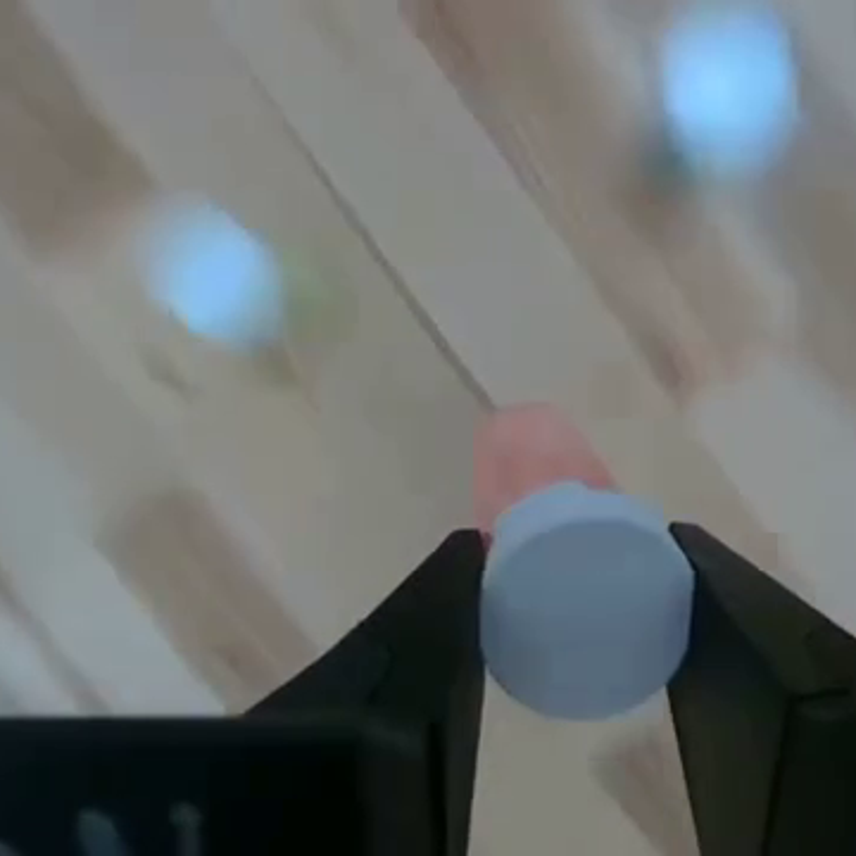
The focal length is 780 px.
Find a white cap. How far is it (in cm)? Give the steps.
Pixel: (586, 571)
Endpoints: (575, 716), (597, 491)
Size in pixels = √((597 - 575)² + (716 - 491)²) = 226 px
True size ≈ 2.6 cm
Distance from the camera = focal length × true size / size in pixels = 780 × 2.6 / 226 = 9.0 cm
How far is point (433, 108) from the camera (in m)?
0.219
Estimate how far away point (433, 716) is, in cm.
6.1
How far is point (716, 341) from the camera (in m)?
0.222
